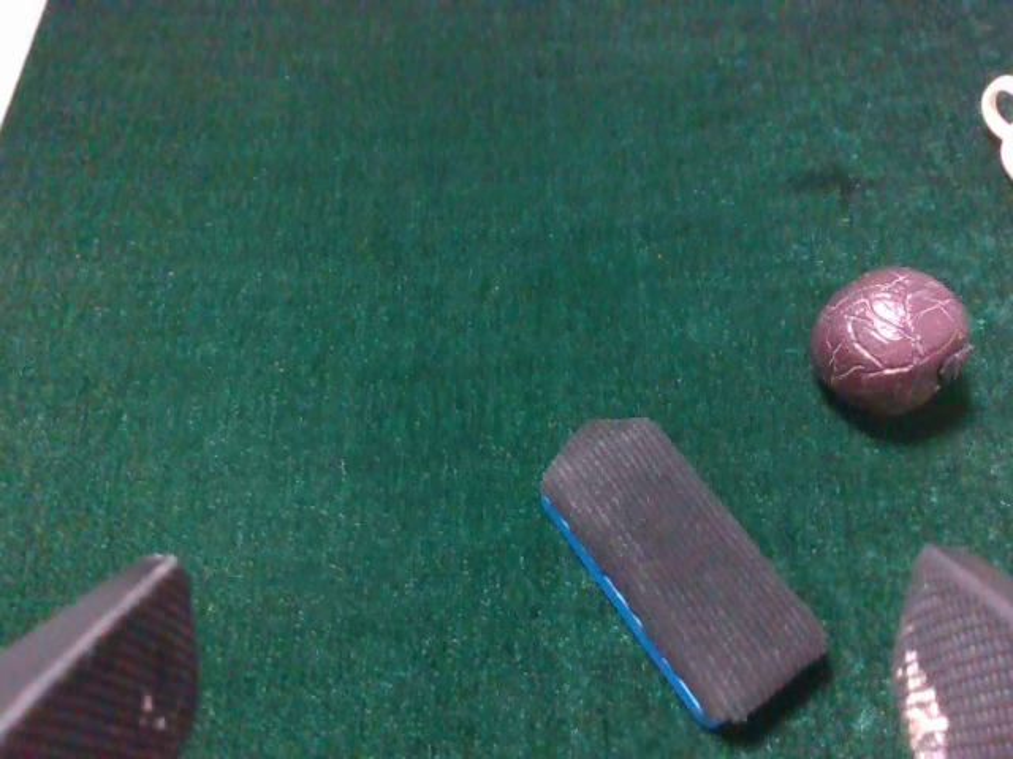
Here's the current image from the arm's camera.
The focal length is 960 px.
A grasp on the ball requires a jaw opening of about 5.9 cm.
The Euclidean distance from the block @ (679,570) to the ball @ (891,339) measures 12.7 cm.
